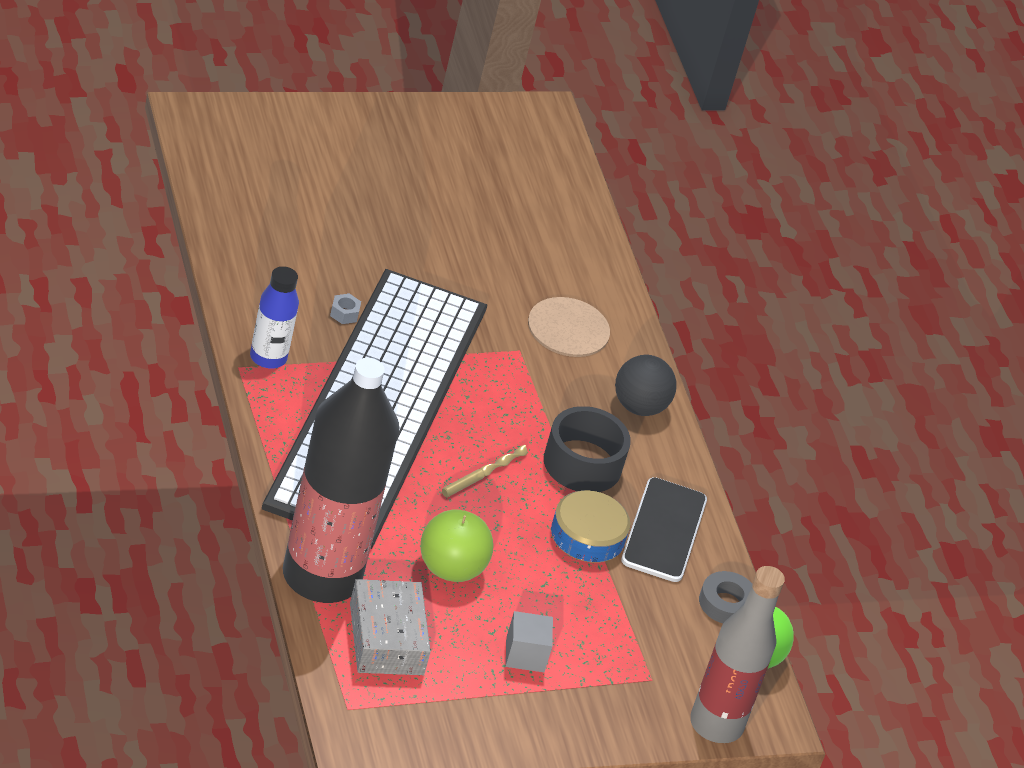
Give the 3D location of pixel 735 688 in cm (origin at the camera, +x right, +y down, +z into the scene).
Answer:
(23.4, 31.9, 347.5)

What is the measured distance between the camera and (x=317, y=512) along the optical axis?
3482 mm

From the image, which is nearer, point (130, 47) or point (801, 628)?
point (801, 628)

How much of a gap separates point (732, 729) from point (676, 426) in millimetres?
478

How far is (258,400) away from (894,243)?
1.935 metres

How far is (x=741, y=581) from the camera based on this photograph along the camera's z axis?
368.9 centimetres

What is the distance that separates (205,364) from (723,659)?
165.1 cm

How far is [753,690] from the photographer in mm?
3485

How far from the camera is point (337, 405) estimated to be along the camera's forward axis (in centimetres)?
341.0

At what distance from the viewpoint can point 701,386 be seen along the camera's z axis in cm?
511.2

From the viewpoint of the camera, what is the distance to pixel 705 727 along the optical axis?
3527 millimetres

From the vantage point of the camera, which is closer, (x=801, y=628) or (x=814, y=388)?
(x=801, y=628)

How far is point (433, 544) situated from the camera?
11.764 ft

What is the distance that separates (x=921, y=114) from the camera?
5726 millimetres

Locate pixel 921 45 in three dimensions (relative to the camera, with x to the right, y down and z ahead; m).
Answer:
(0.725, -0.599, 5.872)

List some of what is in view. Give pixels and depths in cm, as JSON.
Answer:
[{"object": "bottle", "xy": [738, 662], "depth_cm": 344.9}]

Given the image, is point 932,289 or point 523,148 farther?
point 932,289

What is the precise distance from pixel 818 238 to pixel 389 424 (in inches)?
83.42
